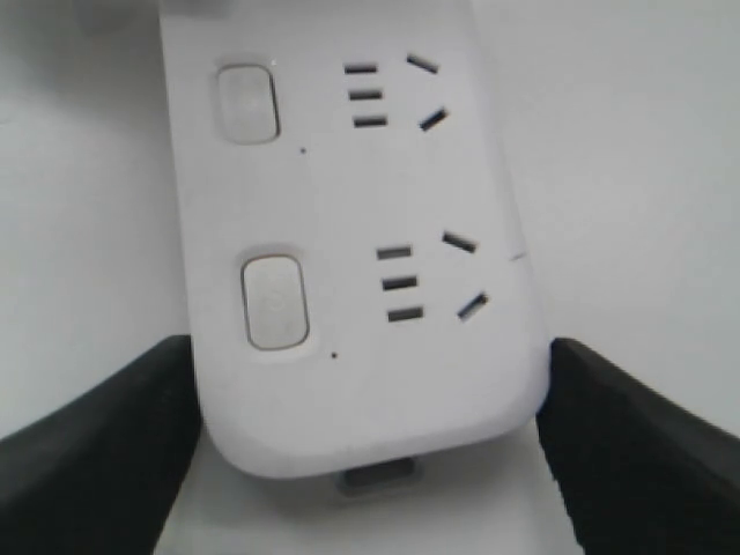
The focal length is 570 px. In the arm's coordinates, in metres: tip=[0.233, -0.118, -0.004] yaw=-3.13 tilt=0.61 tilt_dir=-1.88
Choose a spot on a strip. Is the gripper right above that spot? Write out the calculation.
Strip: at (357, 382)
Where the gripper would land: (375, 403)
Offset right in the picture ~ -0.009 m
Offset up in the picture ~ 0.004 m
Picture right, in the arm's axes = (cos(yaw), sin(yaw)) = (cos(-3.13), sin(-3.13)) = (-1.000, -0.012)
Picture up, in the arm's axes = (-sin(yaw), cos(yaw)) = (0.012, -1.000)
Move = offset right * picture right + offset up * picture up = -0.009 * (-1.000, -0.012) + 0.004 * (0.012, -1.000) = (0.009, -0.004) m
Goal = tip + move = (0.233, -0.118) + (0.009, -0.004) = (0.242, -0.122) m
Distance to move = sqrt(0.009**2 + (-0.004)**2) = 0.010 m
Lined up (within 0.02 m)? 0.010 < 0.02, so yes
